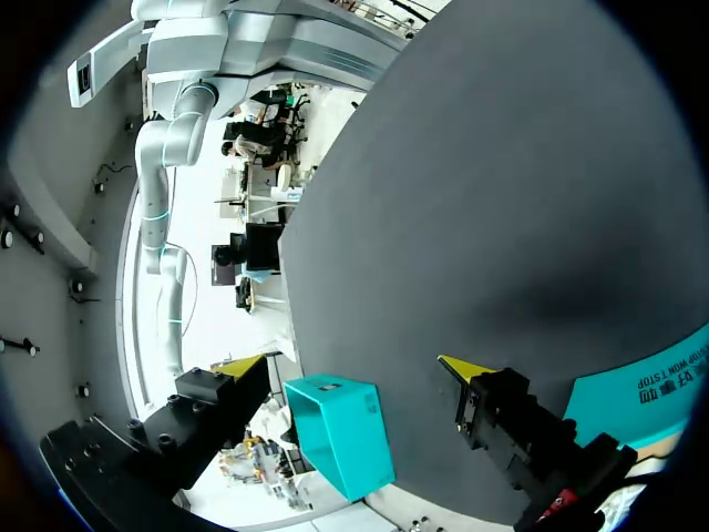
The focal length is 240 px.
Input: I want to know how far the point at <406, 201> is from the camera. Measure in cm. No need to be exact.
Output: 39 centimeters
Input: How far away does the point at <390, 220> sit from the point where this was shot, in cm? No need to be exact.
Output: 43 centimeters
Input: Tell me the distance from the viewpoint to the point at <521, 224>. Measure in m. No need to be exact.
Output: 0.22 meters
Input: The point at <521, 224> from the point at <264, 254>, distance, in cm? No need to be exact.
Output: 212 centimeters
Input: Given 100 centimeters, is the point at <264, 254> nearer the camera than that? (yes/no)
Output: no
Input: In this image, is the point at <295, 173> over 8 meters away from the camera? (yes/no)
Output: no
